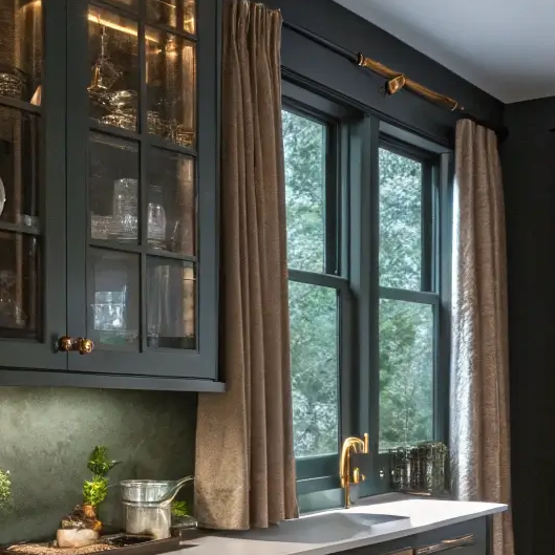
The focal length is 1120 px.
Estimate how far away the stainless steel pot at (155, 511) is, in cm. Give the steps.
Edges: (119, 484), (189, 484)
Real size ≈ 18.9 cm
Size in the image = 189 − 119 = 70 px
Depth = focal length × real size ÷ size in the image = 1120 × 18.9 ÷ 70 = 302.4 cm
